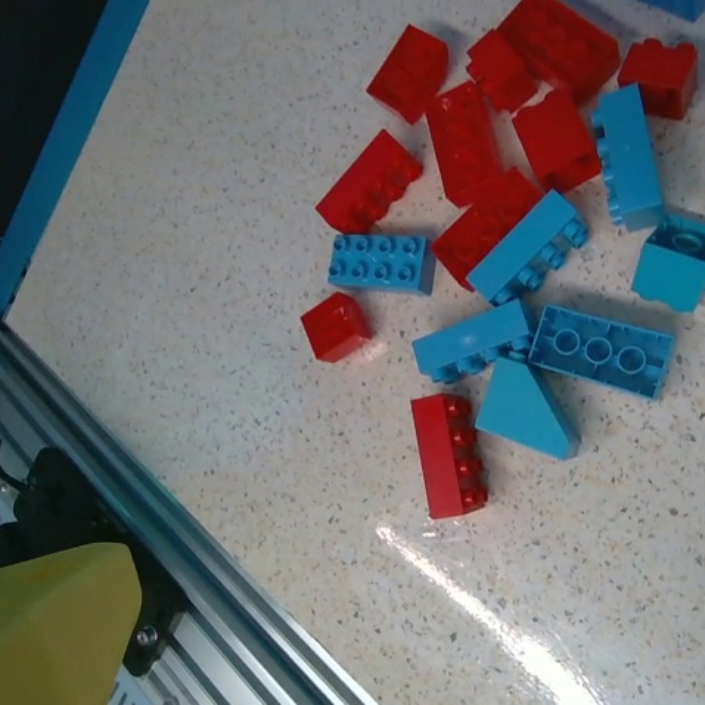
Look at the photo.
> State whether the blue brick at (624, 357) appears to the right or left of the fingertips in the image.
Right
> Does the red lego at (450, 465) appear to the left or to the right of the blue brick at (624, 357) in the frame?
Left
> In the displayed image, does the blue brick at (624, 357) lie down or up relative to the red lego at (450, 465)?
Up
